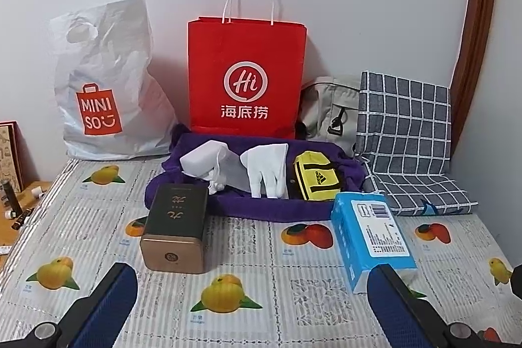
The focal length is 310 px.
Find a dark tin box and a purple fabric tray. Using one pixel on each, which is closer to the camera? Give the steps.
Dark tin box: pixel (175, 235), depth ≈ 37.1 cm
Purple fabric tray: pixel (258, 208), depth ≈ 48.4 cm
Depths: 37.1 < 48.4
Closer to the camera: dark tin box
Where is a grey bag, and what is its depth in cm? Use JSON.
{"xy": [330, 108], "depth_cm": 63.9}
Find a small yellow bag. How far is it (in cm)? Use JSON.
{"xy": [315, 175], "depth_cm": 53.4}
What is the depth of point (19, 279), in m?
0.335
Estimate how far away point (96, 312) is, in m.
0.077
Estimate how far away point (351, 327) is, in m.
0.341
